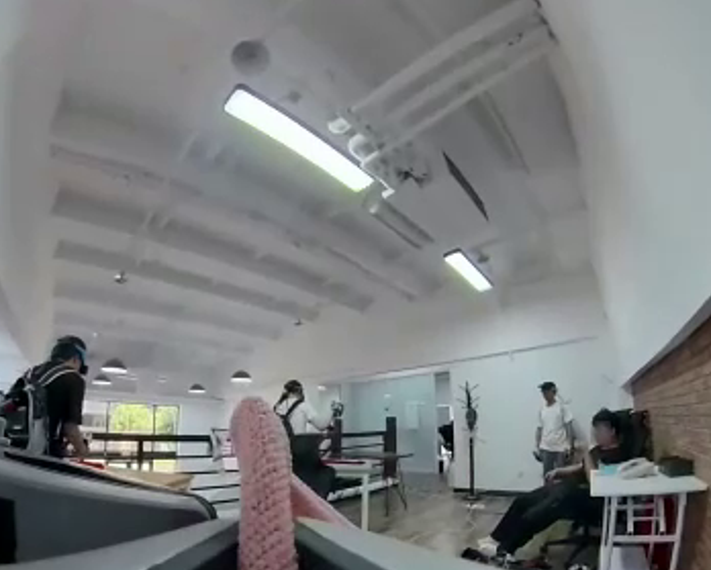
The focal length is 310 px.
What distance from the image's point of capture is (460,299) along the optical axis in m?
5.44

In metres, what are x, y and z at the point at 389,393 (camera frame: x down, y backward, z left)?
(1.956, -5.503, -0.678)

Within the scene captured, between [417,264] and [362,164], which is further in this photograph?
[417,264]

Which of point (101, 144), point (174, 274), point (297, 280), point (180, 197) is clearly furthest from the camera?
point (297, 280)

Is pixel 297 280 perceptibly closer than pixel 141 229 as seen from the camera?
No

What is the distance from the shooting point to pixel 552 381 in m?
4.15

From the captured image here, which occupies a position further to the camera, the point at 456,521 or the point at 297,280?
the point at 297,280

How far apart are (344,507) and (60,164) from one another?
532.8 cm

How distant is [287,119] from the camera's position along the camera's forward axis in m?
1.85

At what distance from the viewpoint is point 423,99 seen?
69.52 inches

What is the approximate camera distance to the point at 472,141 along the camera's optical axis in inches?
103.34

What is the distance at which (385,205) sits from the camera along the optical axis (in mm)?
2701

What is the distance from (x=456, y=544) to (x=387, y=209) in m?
3.22

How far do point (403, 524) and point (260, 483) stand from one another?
4.04 metres

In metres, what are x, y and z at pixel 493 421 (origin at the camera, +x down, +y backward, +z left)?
(1.988, -4.448, -2.231)

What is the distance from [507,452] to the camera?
413.8 centimetres

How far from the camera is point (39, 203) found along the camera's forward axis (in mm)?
2161

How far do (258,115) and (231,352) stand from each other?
4.73 metres

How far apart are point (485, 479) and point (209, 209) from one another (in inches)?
209.91

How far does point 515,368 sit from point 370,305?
2767 mm

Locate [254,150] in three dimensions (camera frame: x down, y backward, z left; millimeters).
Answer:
(-1237, -2637, 838)

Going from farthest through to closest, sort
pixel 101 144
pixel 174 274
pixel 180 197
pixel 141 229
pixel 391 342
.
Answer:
pixel 391 342 → pixel 174 274 → pixel 141 229 → pixel 180 197 → pixel 101 144

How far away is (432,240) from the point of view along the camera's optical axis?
10.701ft
